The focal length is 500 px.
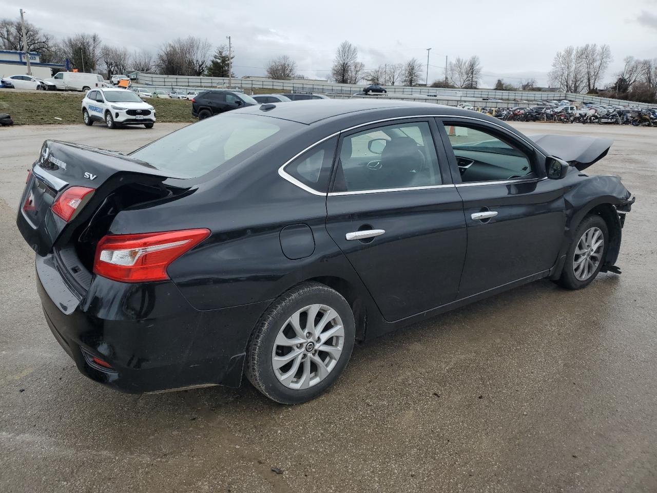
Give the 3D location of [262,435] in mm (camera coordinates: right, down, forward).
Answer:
(-345, 988, 2639)

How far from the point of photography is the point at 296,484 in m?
2.32

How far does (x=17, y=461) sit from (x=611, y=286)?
16.1 ft

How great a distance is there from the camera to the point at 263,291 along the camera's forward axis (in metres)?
2.53

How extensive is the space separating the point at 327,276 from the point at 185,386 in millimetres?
929

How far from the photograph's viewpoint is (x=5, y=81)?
49.3 meters

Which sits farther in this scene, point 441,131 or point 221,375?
point 441,131

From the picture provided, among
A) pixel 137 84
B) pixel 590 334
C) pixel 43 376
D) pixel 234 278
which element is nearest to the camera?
pixel 234 278

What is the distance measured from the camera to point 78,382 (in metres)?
3.05

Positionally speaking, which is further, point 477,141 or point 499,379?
point 477,141

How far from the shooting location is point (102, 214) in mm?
2486

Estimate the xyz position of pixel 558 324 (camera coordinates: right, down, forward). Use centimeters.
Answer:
(183, 62, 402)

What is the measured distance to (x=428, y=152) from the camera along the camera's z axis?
3346 millimetres

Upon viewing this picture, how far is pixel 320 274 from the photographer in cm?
272

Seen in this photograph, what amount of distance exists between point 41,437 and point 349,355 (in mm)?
1676

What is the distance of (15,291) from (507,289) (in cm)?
410

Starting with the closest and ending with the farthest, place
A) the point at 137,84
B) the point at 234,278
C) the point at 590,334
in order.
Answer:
the point at 234,278
the point at 590,334
the point at 137,84

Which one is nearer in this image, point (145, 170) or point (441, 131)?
point (145, 170)

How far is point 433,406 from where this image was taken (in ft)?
9.58

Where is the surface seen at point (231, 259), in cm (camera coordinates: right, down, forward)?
(-46, 6, 242)

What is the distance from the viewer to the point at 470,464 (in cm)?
247

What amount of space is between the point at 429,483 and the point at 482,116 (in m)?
2.54

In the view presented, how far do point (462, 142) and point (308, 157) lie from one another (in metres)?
1.58
